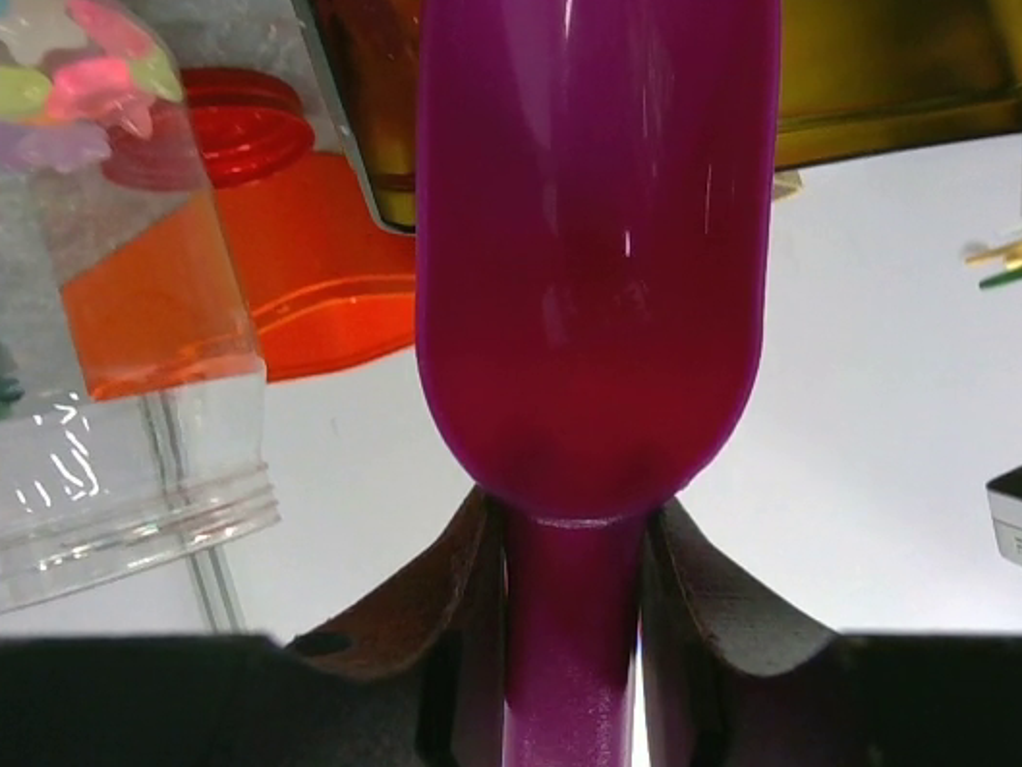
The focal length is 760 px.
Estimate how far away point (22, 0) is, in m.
0.154
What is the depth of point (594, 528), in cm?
11.5
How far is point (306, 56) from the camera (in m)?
0.225
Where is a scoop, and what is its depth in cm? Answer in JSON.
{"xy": [599, 87], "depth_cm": 9.9}
